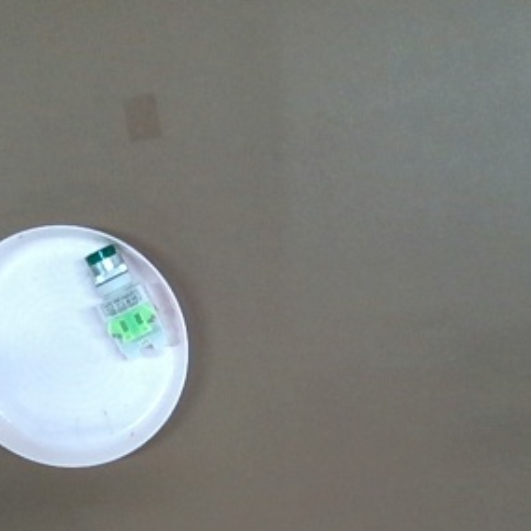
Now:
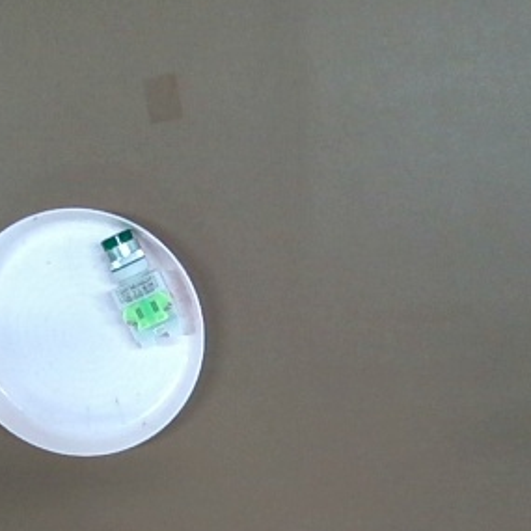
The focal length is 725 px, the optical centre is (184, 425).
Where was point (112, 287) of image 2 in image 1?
[97, 301]
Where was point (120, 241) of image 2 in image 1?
[103, 256]
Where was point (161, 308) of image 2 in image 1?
[144, 320]
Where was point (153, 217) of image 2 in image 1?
[135, 232]
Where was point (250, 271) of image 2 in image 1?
[232, 282]
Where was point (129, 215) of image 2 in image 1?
[112, 230]
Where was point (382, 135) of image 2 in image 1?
[356, 147]
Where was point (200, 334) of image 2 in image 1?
[184, 345]
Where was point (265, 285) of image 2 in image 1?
[247, 296]
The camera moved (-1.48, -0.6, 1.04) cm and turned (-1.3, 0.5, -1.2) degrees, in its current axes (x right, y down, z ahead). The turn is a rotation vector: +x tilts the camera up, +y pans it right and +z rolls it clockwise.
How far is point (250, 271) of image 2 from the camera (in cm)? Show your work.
In image 1: (232, 282)
Lens distortion: small
Without the rotation = (232, 282) rotated by (1.3, -0.5, 1.2) degrees = (229, 266)
Disparity in x = 229 - 250 = -21 px
Pixels from centre = 229 - 184 = 45 px
Depth = (focal length × move right - pixels from centre × move ahead) / disparity = (725 × (-1.48) - 45 × 1.04) / (-21) = (-1073 - 46.8) / (-21) = -1119.8 / (-21) = 53.3 cm
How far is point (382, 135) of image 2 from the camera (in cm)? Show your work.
In image 1: (356, 147)
Lens distortion: small
Without the rotation = (356, 147) rotated by (1.3, -0.5, 1.2) degrees = (357, 132)
Disparity in x = 357 - 382 = -25 px
Pixels from centre = 357 - 184 = 173 px
Depth = (focal length × move right - pixels from centre × move ahead) / disparity = (725 × (-1.48) - 173 × 1.04) / (-25) = (-1073 - 179.92) / (-25) = -1252.92 / (-25) = 50.1 cm
